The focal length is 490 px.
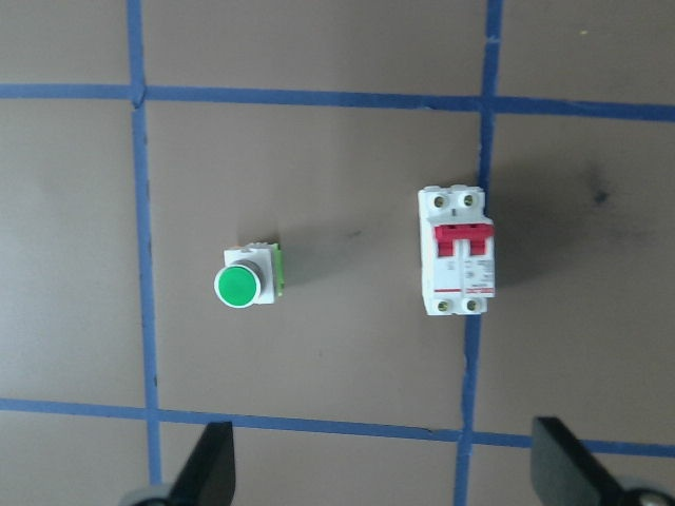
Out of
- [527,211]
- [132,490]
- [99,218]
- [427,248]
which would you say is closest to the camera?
[427,248]

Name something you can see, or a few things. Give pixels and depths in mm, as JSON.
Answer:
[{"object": "circuit breaker", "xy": [458, 251], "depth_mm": 294}, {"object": "button", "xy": [248, 280], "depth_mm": 289}]

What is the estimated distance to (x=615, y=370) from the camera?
1.134ft

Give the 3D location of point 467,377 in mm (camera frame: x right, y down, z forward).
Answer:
(90, 93, 355)

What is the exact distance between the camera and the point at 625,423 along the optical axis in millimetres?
351

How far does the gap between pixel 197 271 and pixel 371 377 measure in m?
0.150

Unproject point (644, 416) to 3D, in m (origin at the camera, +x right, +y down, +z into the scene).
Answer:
(0.217, 0.120, 0.349)

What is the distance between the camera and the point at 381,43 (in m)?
0.321

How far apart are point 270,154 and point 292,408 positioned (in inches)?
7.45

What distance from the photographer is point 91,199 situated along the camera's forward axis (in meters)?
0.353

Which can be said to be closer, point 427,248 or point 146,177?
point 427,248

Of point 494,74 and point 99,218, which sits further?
point 99,218

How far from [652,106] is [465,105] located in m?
0.120

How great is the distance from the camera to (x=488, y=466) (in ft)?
1.202

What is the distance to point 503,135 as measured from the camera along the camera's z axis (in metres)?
0.325

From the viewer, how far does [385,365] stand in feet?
1.173

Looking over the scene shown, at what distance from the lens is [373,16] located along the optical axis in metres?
0.319

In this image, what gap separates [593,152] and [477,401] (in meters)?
0.191
